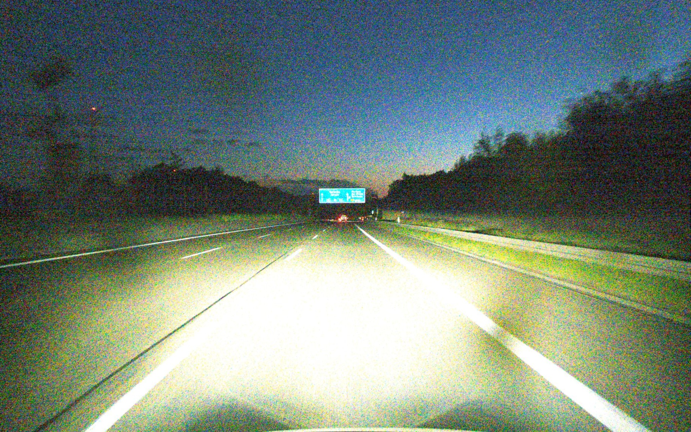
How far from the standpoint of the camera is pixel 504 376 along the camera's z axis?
5.63 m

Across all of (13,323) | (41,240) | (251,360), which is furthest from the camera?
(41,240)

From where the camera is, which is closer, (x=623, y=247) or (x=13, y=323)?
(x=13, y=323)

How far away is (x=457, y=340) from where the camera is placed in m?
7.26

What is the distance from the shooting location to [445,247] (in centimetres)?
2807

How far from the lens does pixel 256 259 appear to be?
18.9 meters

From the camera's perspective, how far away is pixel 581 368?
6047mm

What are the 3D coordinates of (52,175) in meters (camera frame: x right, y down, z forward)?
(-11.41, -1.35, 22.17)

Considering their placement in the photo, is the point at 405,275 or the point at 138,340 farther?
the point at 405,275

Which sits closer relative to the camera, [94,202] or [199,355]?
[199,355]

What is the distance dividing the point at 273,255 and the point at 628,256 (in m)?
12.6

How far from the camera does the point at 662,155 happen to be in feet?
50.1

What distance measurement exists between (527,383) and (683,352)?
2613 millimetres

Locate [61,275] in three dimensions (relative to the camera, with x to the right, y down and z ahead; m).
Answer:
(-6.73, 1.41, 13.51)

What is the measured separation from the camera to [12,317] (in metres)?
8.27

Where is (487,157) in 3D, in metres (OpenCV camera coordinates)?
(8.96, -3.46, 38.16)

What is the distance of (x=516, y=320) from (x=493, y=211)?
2429 cm

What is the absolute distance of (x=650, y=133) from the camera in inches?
625

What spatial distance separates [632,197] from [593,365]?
40.6 ft

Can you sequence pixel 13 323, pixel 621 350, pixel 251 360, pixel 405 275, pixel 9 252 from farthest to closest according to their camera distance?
pixel 9 252 > pixel 405 275 > pixel 13 323 > pixel 621 350 > pixel 251 360

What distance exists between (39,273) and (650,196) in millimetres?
15873

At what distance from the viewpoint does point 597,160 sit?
62.7ft

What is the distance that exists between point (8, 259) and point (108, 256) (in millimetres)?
2964
